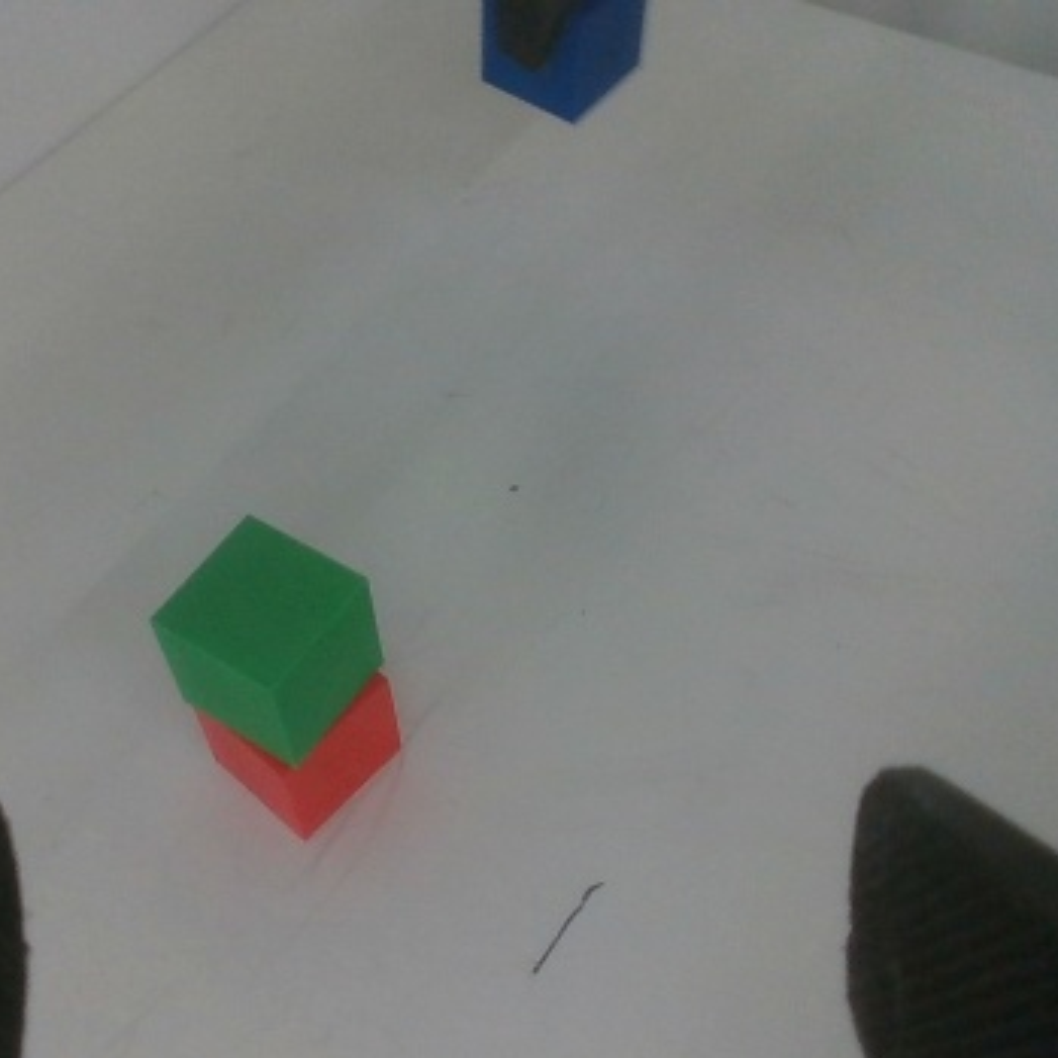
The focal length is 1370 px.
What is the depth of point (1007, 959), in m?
0.09
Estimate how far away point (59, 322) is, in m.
0.71
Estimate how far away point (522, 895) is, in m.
0.48
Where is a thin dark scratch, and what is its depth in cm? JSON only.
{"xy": [562, 929], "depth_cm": 46.9}
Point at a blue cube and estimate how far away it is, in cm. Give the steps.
Location: (598, 62)
Endpoints: (483, 62), (638, 62)
Span in the image = 638 - 483 = 155 px
Actual span: about 5.6 cm
Distance from the camera = focal length * actual span / span in the image = 1370 * 5.6 / 155 = 49.5 cm
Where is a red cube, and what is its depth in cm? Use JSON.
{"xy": [319, 765], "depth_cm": 46.8}
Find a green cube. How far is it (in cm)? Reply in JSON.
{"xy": [265, 632], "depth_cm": 41.9}
